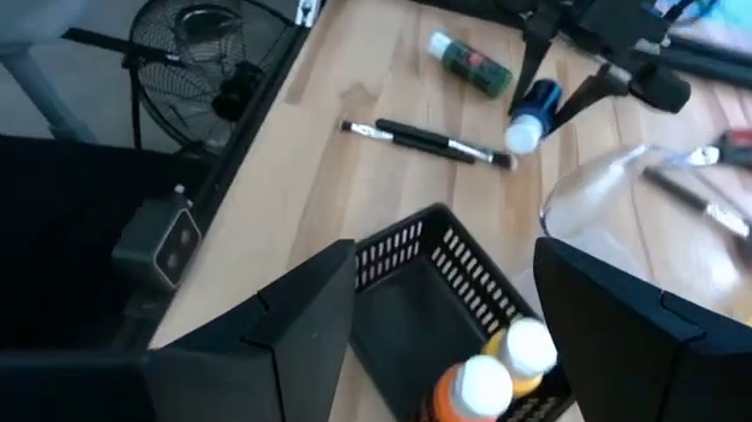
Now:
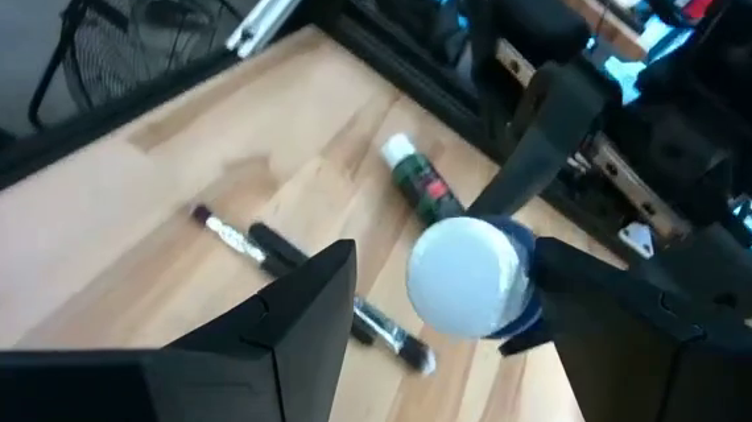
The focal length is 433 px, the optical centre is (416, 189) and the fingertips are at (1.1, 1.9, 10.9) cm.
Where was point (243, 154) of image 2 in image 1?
[347, 86]
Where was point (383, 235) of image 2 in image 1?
[453, 101]
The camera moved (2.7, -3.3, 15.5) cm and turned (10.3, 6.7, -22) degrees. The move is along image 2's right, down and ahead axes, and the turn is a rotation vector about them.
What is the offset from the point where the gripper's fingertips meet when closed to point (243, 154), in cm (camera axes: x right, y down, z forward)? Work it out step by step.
In image 1: (347, 86)
Lens distortion: small
With the camera's turn undone = (347, 86) rotated by (-10.3, -6.7, 22) degrees = (327, 135)
Shift in x = 327 - 243 = 84 px
Pixels from centre = 327 - 416 = -89 px
Depth = (focal length · move right - pixels from centre · move ahead) / shift = (433 · 2.7 - (-89) · 15.5) / 84 = (1169.1 - (-1379.5)) / 84 = 2548.6 / 84 = 30.3 cm
Right of the camera = (x - centre x) · depth / focal length = (243 - 416) · 30.3 / 433 = -12.1 cm
Down from the camera = (y - centre y) · depth / focal length = (154 - 189) · 30.3 / 433 = -2.4 cm
From the fingertips = (right, down, depth) - fingertips = (-12.1, -2.4, 30.3) - (1.1, 1.9, 10.9) = (-13.2, -4.3, 19.4) cm
Between the fingers? no
